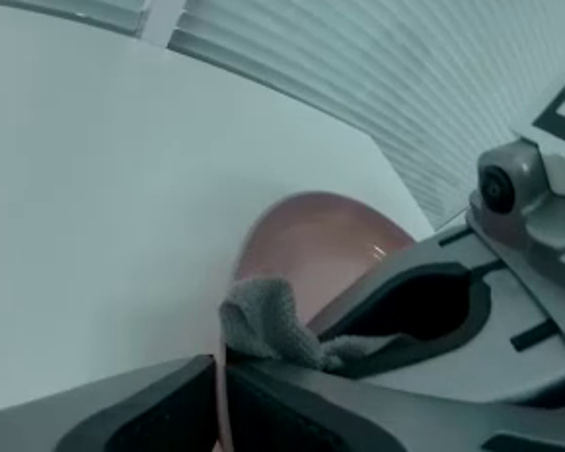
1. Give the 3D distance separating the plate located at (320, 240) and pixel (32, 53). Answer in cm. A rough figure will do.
Around 26 cm.
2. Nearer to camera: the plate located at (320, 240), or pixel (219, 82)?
The plate located at (320, 240).
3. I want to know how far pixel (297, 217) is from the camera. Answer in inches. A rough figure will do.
Around 7 in.
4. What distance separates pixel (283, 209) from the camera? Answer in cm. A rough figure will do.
Around 17 cm.
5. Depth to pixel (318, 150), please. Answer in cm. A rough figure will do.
Around 33 cm.
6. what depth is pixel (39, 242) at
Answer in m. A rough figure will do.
Around 0.10 m.
